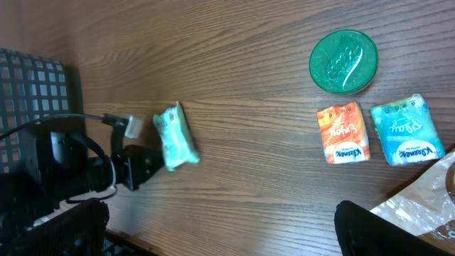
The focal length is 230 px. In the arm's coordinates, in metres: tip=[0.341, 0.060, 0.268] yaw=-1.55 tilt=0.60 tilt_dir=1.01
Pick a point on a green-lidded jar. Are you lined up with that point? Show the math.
Green-lidded jar: at (345, 56)
Going straight down, the gripper lands at: (321, 132)
Error right in the image ≈ 0.030 m
Error up in the image ≈ 0.090 m
Image right, in the arm's axes = (cos(yaw), sin(yaw)) = (cos(-1.55), sin(-1.55)) = (0.021, -1.000)
Image up, in the arm's axes = (-sin(yaw), cos(yaw)) = (1.000, 0.021)
Move = error right × image right + error up × image up = 0.030 × (0.021, -1.000) + 0.090 × (1.000, 0.021) = (0.091, -0.028) m
Target = tip + move = (0.341, 0.060) + (0.091, -0.028) = (0.432, 0.032) m
Length of the move = √(0.091² + (-0.028)²) = 0.095 m
Lined up (within 0.02 m)? 0.095 ≥ 0.02, so no
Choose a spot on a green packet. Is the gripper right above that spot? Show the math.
Green packet: at (180, 153)
Going straight down, the gripper lands at: (321, 132)
Error right in the image ≈ -0.250 m
Error up in the image ≈ -0.057 m
Image right, in the arm's axes = (cos(yaw), sin(yaw)) = (cos(-1.55), sin(-1.55)) = (0.021, -1.000)
Image up, in the arm's axes = (-sin(yaw), cos(yaw)) = (1.000, 0.021)
Move = error right × image right + error up × image up = -0.250 × (0.021, -1.000) + (-0.057) × (1.000, 0.021) = (-0.062, 0.249) m
Target = tip + move = (0.341, 0.060) + (-0.062, 0.249) = (0.279, 0.309) m
Length of the move = √((-0.062)² + 0.249²) = 0.257 m
Lined up (within 0.02 m)? 0.257 ≥ 0.02, so no
